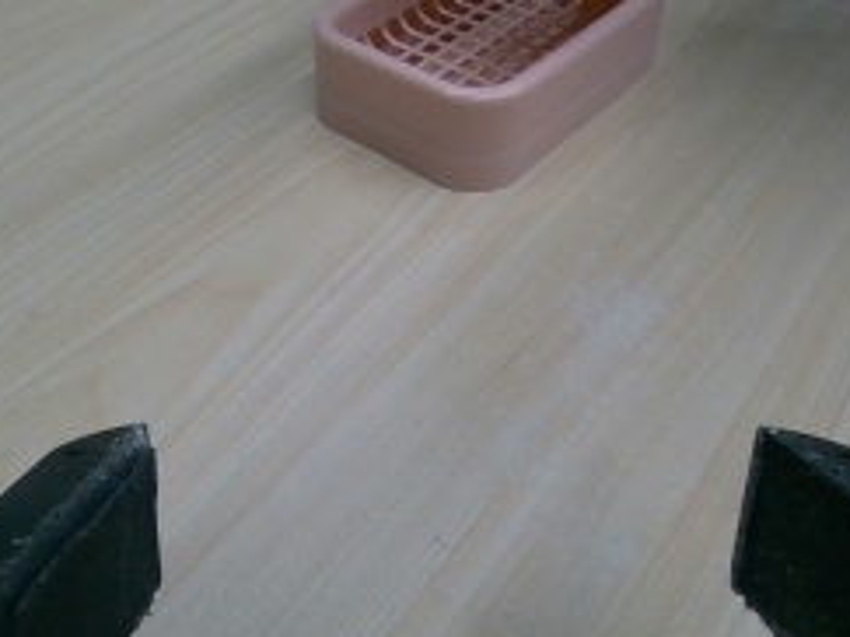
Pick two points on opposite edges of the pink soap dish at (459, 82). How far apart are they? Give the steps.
Physical span ≈ 11.2 cm
Opposite edges: (316, 94), (620, 94)
Span in the image = 620 - 316 = 304 px
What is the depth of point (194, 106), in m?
0.285
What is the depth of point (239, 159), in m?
0.267
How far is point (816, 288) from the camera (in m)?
0.228
